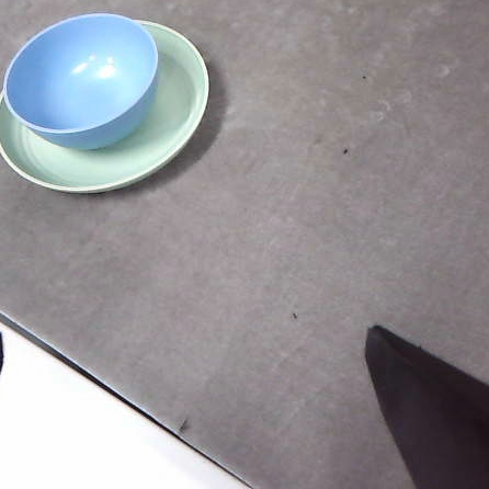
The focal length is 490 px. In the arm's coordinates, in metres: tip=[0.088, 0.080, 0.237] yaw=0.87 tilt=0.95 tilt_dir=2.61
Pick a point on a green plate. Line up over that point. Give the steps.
Green plate: pixel (52, 166)
Spot straight below the gripper: (261, 458)
Gap right in the image ≈ -0.166 m
Gap up in the image ≈ 0.239 m
Image right, in the arm's axes = (cos(yaw), sin(yaw)) = (cos(0.87), sin(0.87)) = (0.645, 0.764)
Image up, in the arm's axes = (-sin(yaw), cos(yaw)) = (-0.764, 0.645)
Move = gap right × image right + gap up × image up = -0.166 × (0.645, 0.764) + 0.239 × (-0.764, 0.645) = (-0.290, 0.027) m
Goal = tip + move = (0.088, 0.080) + (-0.290, 0.027) = (-0.202, 0.107) m
Length of the move = √((-0.290)² + 0.027²) = 0.291 m
Already lined up (within 0.02 m)? 0.291 ≥ 0.02, so no
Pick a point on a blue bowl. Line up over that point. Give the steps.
Blue bowl: pixel (81, 78)
Spot straight below the gripper: (261, 458)
Gap right in the image ≈ -0.142 m
Gap up in the image ≈ 0.329 m
Image right, in the arm's axes = (cos(yaw), sin(yaw)) = (cos(0.87), sin(0.87)) = (0.645, 0.764)
Image up, in the arm's axes = (-sin(yaw), cos(yaw)) = (-0.764, 0.645)
Move = gap right × image right + gap up × image up = -0.142 × (0.645, 0.764) + 0.329 × (-0.764, 0.645) = (-0.343, 0.104) m
Goal = tip + move = (0.088, 0.080) + (-0.343, 0.104) = (-0.255, 0.184) m
Length of the move = √((-0.343)² + 0.104²) = 0.358 m
Already lined up (within 0.02 m)? 0.358 ≥ 0.02, so no
